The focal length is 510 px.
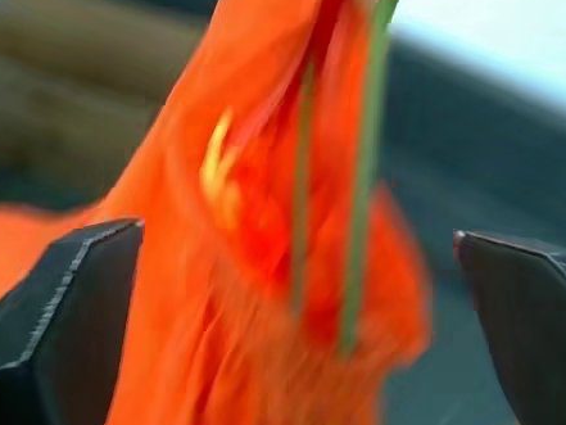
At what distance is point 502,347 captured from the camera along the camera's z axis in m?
0.091

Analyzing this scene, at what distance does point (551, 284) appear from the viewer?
0.253 feet

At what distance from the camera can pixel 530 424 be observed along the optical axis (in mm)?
82

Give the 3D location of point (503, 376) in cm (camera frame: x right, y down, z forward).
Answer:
(3.8, 2.9, 9.0)

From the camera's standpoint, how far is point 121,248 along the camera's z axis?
0.089m

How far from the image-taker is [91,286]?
0.074 metres

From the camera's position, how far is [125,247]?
9.1 cm

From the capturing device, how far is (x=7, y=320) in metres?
0.062

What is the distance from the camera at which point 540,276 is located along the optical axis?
0.261 ft

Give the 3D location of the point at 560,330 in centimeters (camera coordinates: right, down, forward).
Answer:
(4.0, 1.7, 7.5)

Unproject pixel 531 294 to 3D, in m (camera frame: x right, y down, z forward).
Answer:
(0.039, 0.013, 0.082)

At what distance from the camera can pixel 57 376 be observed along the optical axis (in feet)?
0.206
